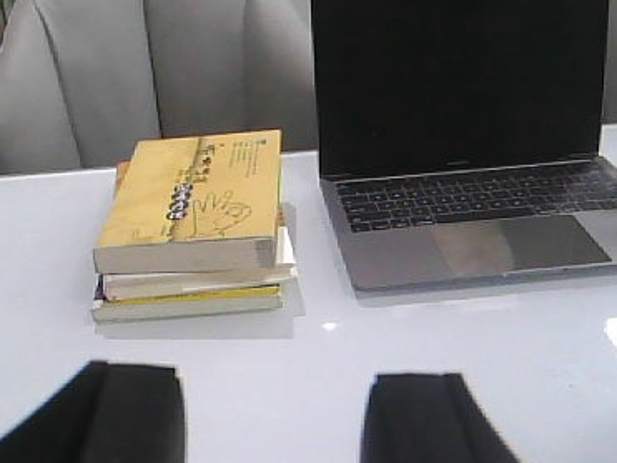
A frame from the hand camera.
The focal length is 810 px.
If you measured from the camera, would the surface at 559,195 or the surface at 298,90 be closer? the surface at 559,195
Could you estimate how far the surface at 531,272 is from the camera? 688mm
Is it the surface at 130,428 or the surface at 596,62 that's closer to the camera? the surface at 130,428
